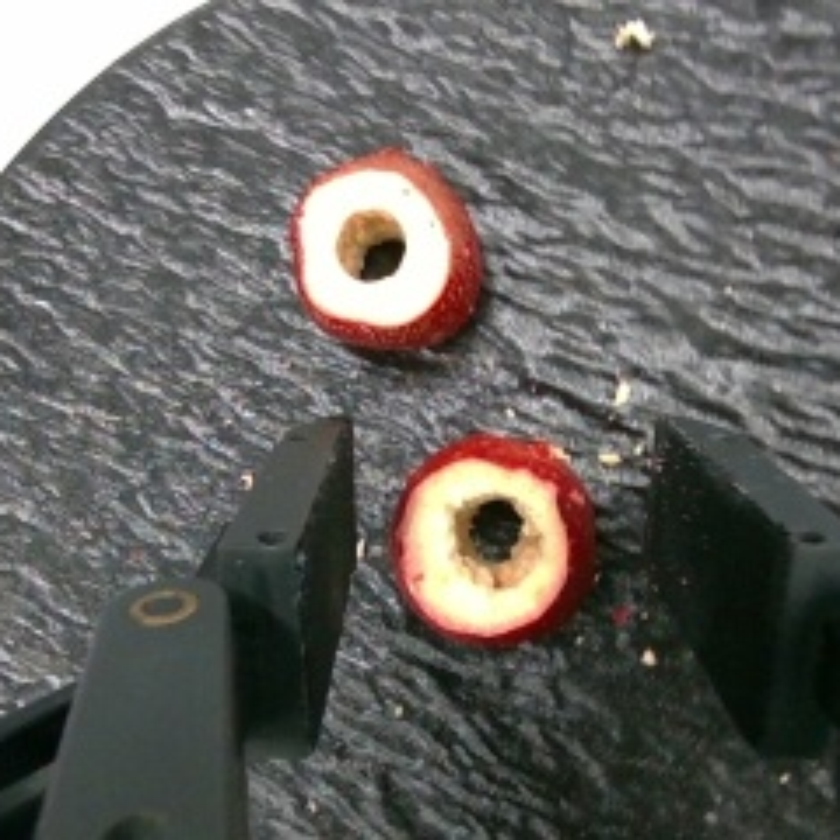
Straight-line distance, the black slate plate near (796, 246) to the cored red fruit slice near (495, 586): 6.8 centimetres.
The depth at the black slate plate is 11.4 centimetres.
The cored red fruit slice near (495, 586) measures 2.8 centimetres across.
